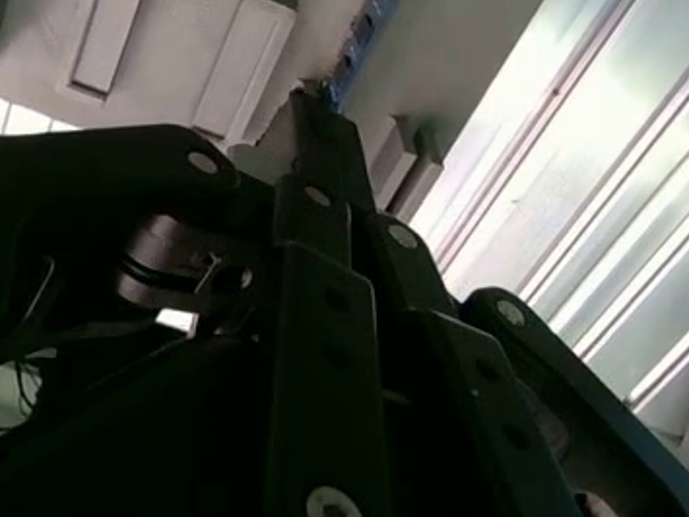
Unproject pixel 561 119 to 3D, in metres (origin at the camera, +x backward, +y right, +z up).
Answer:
(-0.283, 0.078, 0.050)

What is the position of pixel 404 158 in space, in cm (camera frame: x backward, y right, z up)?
(-25.8, 2.0, 3.3)

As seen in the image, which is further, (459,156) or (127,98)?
(459,156)

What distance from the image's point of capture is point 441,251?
1.035ft

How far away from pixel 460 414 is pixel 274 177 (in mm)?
58

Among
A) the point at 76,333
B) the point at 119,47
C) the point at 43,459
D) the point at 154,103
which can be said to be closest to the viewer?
the point at 43,459

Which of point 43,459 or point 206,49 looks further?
point 206,49

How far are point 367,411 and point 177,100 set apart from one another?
201 mm

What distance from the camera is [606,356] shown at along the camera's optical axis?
1.159 feet

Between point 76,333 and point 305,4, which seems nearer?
point 76,333

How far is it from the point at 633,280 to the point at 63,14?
0.802 feet

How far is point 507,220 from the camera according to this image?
308 mm

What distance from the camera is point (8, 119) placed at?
0.882 feet

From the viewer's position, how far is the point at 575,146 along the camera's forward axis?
0.953 feet

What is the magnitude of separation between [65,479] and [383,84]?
217mm

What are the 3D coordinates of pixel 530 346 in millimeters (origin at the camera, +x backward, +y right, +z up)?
(-119, 27, -13)

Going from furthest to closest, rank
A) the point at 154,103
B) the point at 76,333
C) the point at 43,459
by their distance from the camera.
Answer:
the point at 154,103
the point at 76,333
the point at 43,459

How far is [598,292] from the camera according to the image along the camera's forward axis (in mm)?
332

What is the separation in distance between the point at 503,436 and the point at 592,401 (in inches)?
1.28

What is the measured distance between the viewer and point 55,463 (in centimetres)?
6.5

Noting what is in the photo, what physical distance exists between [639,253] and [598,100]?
0.073 metres

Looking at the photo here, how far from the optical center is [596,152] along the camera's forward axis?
0.958 feet

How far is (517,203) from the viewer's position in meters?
0.304
